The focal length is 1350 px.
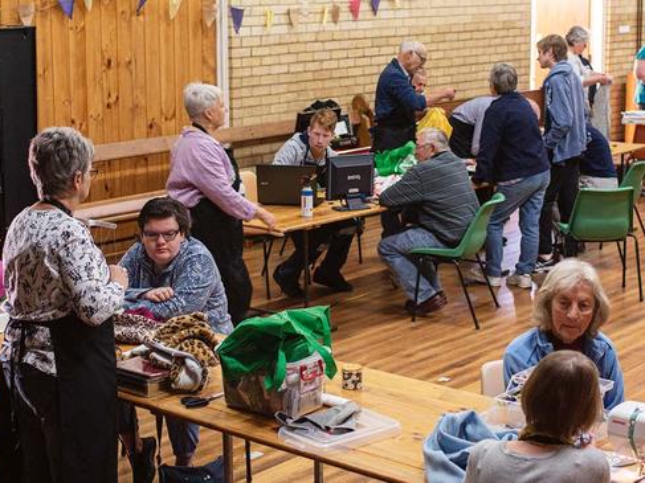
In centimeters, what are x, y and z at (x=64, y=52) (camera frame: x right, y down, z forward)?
(-187, -137, 982)

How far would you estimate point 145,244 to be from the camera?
577 centimetres

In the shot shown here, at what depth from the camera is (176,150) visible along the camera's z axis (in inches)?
299

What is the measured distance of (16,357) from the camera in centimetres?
465

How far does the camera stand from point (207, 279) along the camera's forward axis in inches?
226

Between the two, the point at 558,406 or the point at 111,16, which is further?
the point at 111,16

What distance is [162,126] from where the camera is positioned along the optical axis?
10713 mm

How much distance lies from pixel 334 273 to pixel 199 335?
4.50 m

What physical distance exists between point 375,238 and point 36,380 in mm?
6990

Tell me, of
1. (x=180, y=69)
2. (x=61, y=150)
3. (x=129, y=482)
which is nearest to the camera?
(x=61, y=150)

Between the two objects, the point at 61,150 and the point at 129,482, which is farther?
the point at 129,482

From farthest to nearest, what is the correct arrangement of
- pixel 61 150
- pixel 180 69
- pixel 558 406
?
1. pixel 180 69
2. pixel 61 150
3. pixel 558 406

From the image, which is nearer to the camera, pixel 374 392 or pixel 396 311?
pixel 374 392

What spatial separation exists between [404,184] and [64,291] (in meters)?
4.42

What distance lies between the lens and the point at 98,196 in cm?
1033

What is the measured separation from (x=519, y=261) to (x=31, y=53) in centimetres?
372

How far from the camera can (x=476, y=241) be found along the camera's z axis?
8659mm

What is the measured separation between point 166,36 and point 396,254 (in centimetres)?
301

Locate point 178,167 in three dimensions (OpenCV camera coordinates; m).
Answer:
(-0.81, -0.42, 7.56)

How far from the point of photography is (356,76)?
12465 millimetres

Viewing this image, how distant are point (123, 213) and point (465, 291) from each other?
2.74m

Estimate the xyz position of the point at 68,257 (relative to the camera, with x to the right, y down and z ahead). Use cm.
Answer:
(-84, 5, 446)

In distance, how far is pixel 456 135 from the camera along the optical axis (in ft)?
34.4
